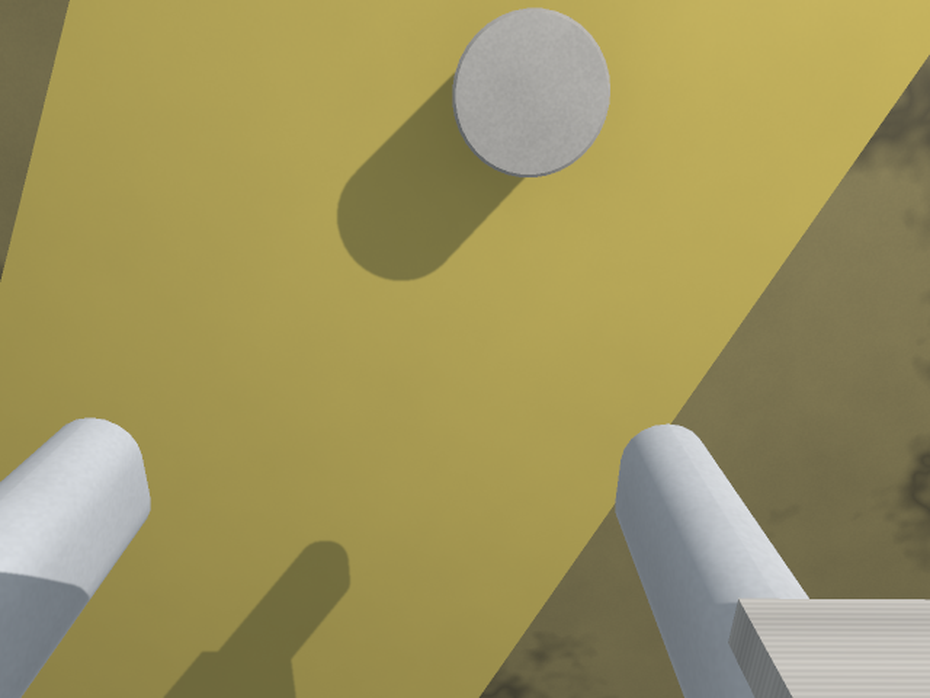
### Gripper tips nearest to the cylinder or point column 672, row 121?
cylinder

### What distance along the pointing axis separates the jaws from point column 879, row 21? Give it in inches. Leave out the unit.
3.9

### left/right + up/down from the gripper axis to point column 879, row 21
Give it in inches.
right: 4.7, then up: 2.8

### What is the remaining forward travel for the fingers to reach point column 810, row 74? Give it in inches. Leave out the unit.
3.9

### Is point column 810, row 74 sitting left or right of the fingertips?
right

